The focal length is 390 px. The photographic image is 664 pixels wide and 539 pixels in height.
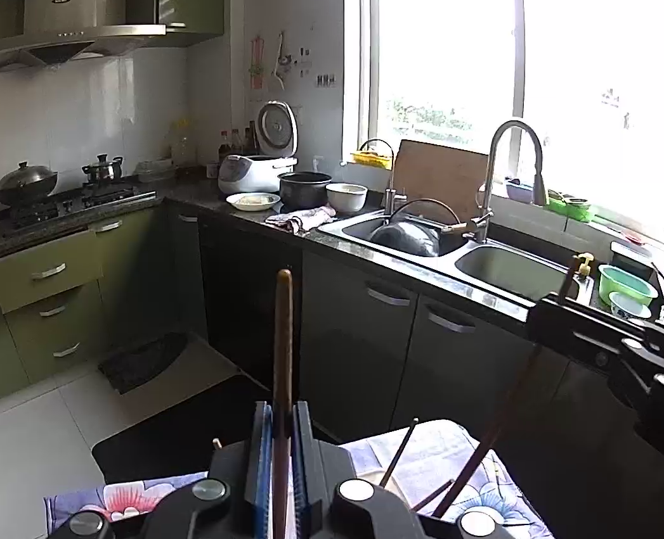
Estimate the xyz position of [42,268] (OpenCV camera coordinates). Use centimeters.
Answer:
(-111.4, -3.8, 121.9)

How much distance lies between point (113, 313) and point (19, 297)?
519mm

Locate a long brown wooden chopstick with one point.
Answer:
(283,361)

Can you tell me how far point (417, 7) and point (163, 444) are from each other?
6.812 feet

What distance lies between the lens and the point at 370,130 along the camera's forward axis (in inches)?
67.49

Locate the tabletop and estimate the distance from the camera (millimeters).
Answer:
[434,450], 535 millimeters

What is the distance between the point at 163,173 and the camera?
2.10m

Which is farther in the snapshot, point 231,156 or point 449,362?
point 231,156

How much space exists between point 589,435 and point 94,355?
198.0cm

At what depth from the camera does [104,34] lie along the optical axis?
126.6 centimetres

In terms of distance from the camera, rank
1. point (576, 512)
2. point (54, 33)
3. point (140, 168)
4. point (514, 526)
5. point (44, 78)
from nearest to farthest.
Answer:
point (514, 526), point (576, 512), point (54, 33), point (44, 78), point (140, 168)

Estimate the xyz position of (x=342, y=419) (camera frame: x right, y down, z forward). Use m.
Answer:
(0.044, 0.516, 1.284)

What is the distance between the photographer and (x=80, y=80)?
161.5 cm

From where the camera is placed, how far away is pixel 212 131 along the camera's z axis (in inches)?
82.09

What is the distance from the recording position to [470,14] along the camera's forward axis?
123.3cm

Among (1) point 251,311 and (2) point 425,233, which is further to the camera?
(1) point 251,311

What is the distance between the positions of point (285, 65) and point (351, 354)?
1.41 metres

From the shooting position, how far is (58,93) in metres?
1.54

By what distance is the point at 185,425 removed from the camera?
1.40 meters
